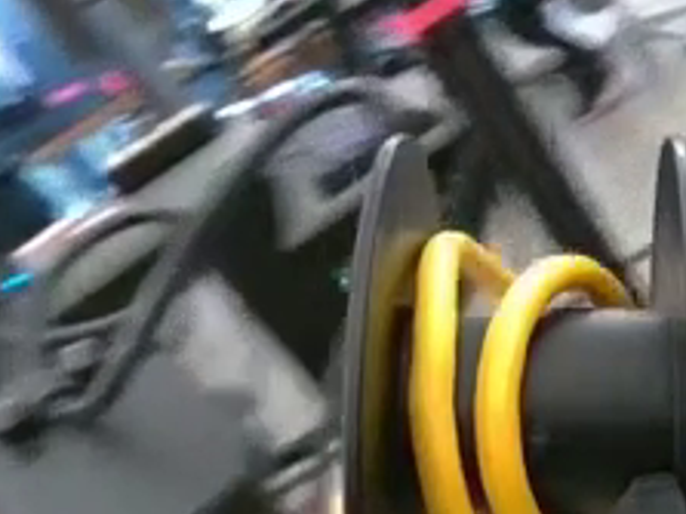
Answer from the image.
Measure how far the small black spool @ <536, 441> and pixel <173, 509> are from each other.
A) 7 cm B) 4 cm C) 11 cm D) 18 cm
D)
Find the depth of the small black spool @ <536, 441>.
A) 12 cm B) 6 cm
A)
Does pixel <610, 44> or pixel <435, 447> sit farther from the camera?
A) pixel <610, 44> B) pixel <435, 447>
A)
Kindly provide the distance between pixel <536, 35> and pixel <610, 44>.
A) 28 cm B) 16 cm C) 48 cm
A)
